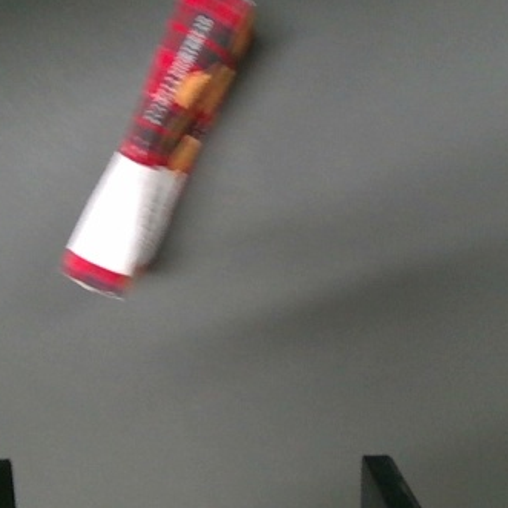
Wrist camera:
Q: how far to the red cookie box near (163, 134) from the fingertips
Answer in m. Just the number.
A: 0.257
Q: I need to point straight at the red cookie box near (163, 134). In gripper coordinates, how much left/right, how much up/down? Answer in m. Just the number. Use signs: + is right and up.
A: -0.027, 0.102
